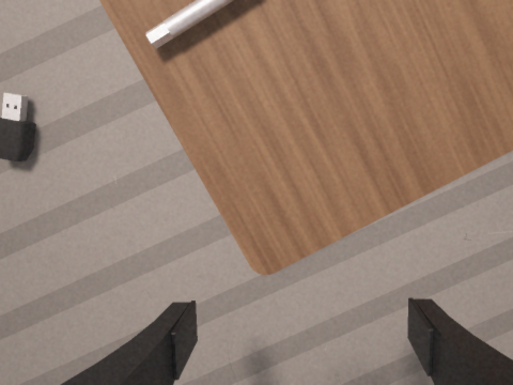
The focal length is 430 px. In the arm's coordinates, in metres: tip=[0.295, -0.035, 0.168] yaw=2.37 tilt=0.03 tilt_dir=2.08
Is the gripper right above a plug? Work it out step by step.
Plug: at (13, 129)
Going straight down, the gripper lands at: (296, 246)
Error right in the picture ≈ -0.131 m
Error up in the picture ≈ 0.061 m
Picture right, in the arm's axes = (cos(yaw), sin(yaw)) = (cos(2.37), sin(2.37)) = (-0.717, 0.697)
Picture up, in the arm's axes = (-sin(yaw), cos(yaw)) = (-0.697, -0.717)
Move = error right · picture right + error up · picture up = -0.131 · (-0.717, 0.697) + 0.061 · (-0.697, -0.717) = (0.051, -0.135) m
Target = tip + move = (0.295, -0.035) + (0.051, -0.135) = (0.346, -0.170) m
Length of the move = √(0.051² + (-0.135)²) = 0.144 m
Lined up (within 0.02 m)? 0.144 ≥ 0.02, so no
